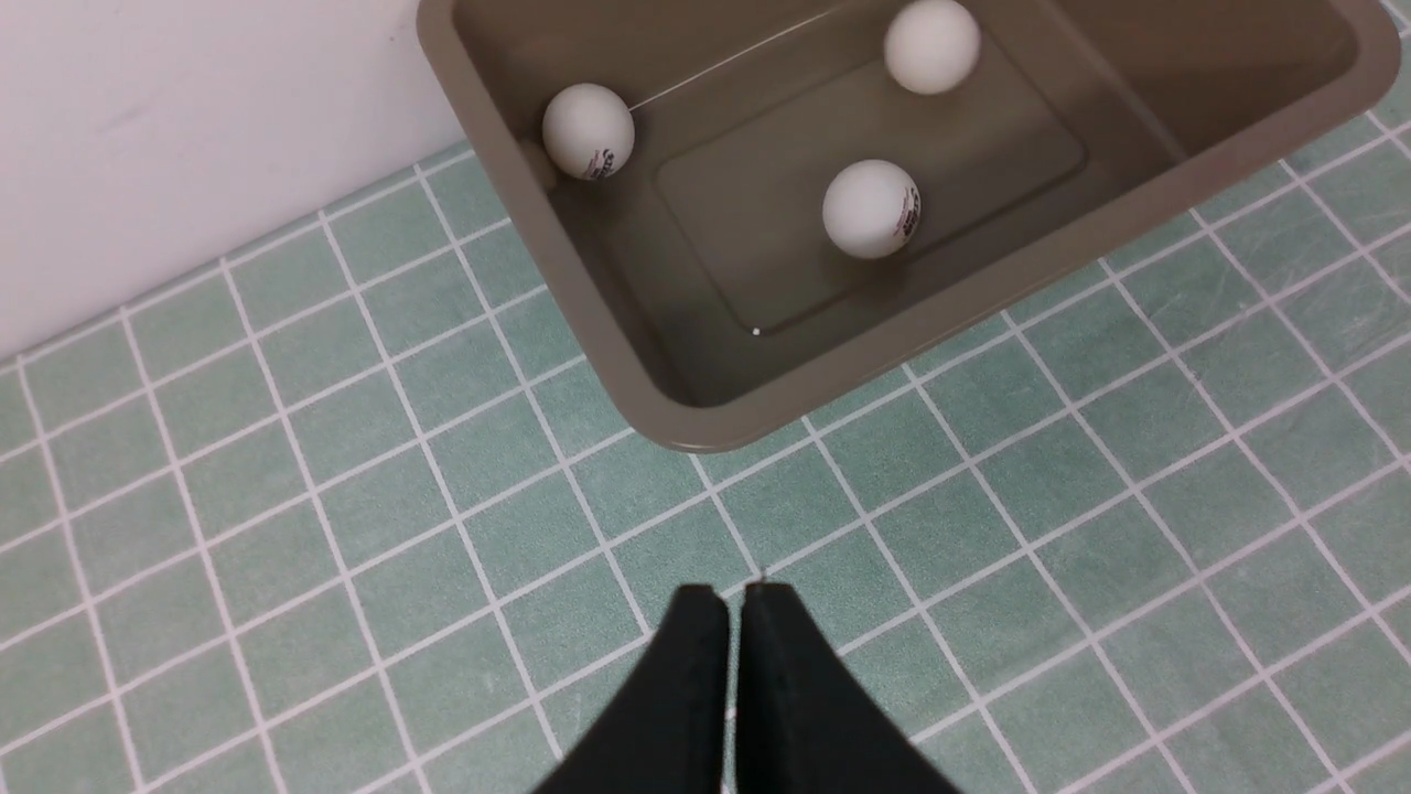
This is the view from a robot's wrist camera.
(1) camera to the ball at [874, 196] distance pls
Solution: Approx. 15.6 in
(2) How wide should I open the fingers to get around the ball at [874, 196]?
Solution: Approx. 1.5 in
